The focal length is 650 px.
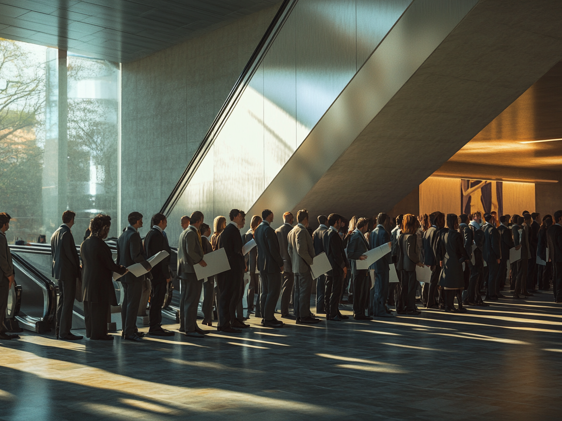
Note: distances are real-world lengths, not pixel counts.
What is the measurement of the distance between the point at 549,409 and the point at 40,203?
17.9 meters

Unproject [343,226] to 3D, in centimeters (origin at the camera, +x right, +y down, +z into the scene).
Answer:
(116, 30, 1210)

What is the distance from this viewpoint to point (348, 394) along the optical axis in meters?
5.29

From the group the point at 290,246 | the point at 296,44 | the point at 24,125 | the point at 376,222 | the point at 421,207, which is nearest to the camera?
the point at 290,246

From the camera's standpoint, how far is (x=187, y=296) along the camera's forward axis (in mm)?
8729

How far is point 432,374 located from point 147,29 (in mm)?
14269

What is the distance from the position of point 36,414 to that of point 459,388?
338 cm

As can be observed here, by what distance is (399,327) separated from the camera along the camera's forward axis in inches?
361

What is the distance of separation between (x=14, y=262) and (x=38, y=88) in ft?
36.0

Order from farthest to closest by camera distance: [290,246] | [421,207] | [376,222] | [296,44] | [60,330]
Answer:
[421,207]
[376,222]
[296,44]
[290,246]
[60,330]

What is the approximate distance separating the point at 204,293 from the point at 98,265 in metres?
1.79

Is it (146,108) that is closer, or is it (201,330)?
(201,330)

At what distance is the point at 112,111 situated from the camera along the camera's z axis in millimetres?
21495

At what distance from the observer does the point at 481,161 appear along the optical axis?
77.1 feet

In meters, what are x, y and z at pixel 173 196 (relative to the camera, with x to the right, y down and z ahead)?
(-2.54, -0.32, 15.30)

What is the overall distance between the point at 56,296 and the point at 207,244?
2243mm

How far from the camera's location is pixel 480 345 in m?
7.72

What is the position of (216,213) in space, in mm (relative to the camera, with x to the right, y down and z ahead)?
(-1391, 61, 13946)

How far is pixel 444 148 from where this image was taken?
12.2 meters

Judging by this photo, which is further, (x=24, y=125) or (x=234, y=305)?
(x=24, y=125)

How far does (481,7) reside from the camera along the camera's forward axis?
8.10m

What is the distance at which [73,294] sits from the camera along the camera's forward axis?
8.41 m

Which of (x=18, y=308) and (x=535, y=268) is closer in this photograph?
(x=18, y=308)
